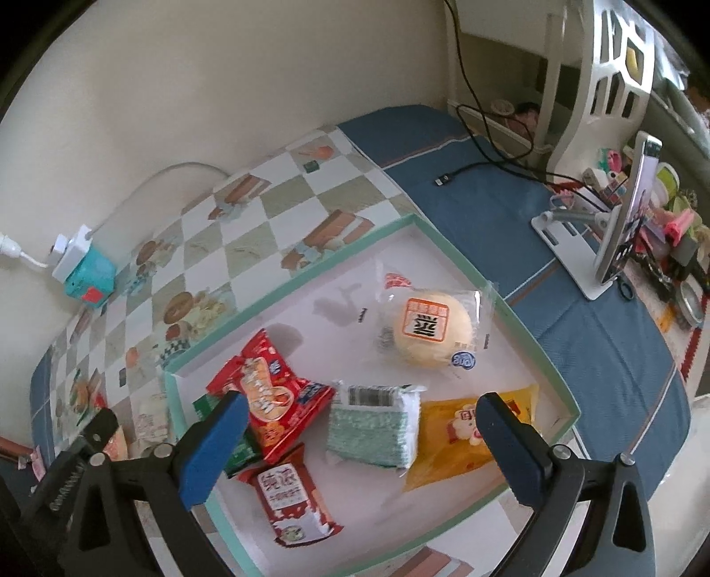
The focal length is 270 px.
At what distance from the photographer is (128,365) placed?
262 mm

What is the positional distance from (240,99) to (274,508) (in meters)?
0.493

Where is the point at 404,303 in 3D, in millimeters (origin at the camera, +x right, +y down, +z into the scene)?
(30, -6, 183)

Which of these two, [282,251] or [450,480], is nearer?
[450,480]

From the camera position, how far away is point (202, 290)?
28.5 cm

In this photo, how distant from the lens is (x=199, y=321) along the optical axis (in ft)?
0.877

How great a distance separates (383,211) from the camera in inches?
11.16

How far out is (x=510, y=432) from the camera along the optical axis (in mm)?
73

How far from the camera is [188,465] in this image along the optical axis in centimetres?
5.8

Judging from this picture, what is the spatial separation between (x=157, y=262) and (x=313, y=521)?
0.399 meters

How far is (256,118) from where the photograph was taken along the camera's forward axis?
1.062 feet

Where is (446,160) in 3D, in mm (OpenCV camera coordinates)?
(116, -205, 312)

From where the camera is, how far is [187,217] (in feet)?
1.150

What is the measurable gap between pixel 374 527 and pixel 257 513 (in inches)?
4.00

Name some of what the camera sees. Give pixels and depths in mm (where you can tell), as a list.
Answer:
- green packet [239, 452]
- green-rimmed tray [310, 270]: 235 mm
- green-and-white packet [372, 426]: 161 mm
- stand [569, 255]: 227 mm
- yellow packet [466, 435]: 144 mm
- wrapped bun [432, 333]: 175 mm

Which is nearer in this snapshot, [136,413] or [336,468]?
[336,468]

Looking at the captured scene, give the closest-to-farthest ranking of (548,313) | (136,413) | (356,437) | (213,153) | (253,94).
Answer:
(356,437) < (548,313) < (136,413) < (253,94) < (213,153)

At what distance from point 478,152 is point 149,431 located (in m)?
0.538
